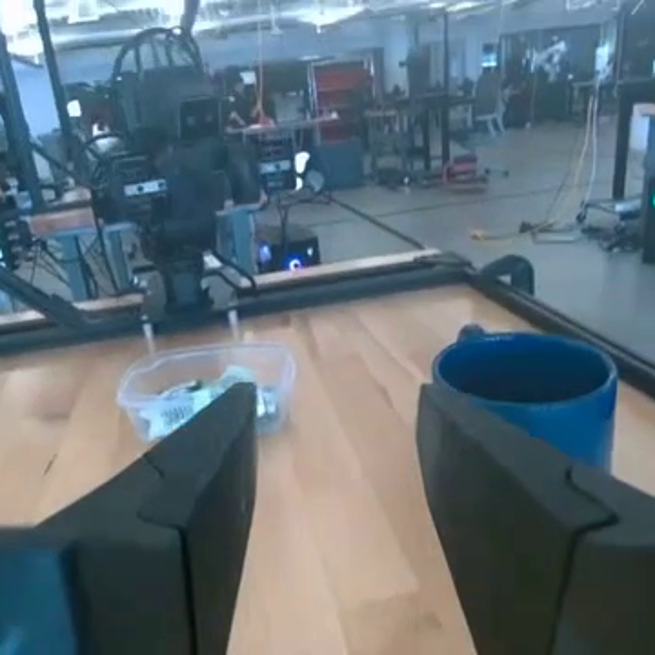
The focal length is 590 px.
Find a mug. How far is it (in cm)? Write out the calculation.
Location: (539, 379)
Endpoints: (458, 335), (613, 419)
Span in pixels = √((613 - 458)² + (419 - 335)²) = 176 px
Actual span ≈ 10.5 cm
Depth = focal length · actual span / span in pixels = 590 · 10.5 / 176 = 35.2 cm
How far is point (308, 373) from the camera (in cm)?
56.4
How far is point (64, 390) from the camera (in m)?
0.601
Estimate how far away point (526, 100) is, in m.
4.324
